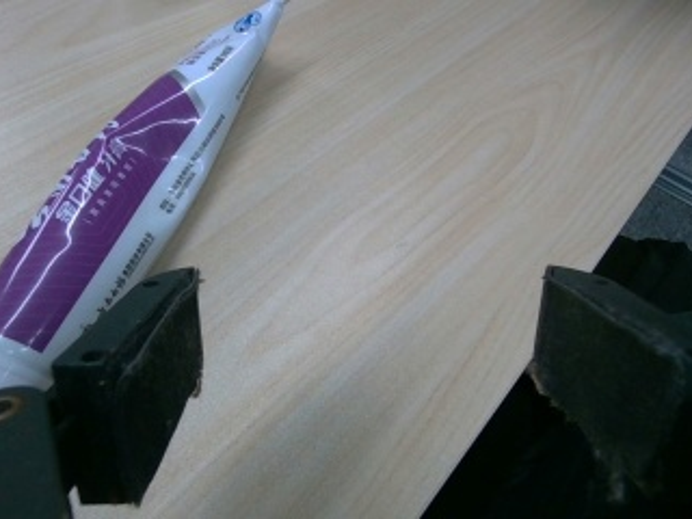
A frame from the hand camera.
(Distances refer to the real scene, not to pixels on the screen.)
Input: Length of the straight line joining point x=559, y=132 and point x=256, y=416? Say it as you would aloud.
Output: nineteen centimetres
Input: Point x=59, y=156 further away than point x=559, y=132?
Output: no
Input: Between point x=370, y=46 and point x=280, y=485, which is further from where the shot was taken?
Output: point x=370, y=46
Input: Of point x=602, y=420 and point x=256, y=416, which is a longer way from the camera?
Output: point x=256, y=416
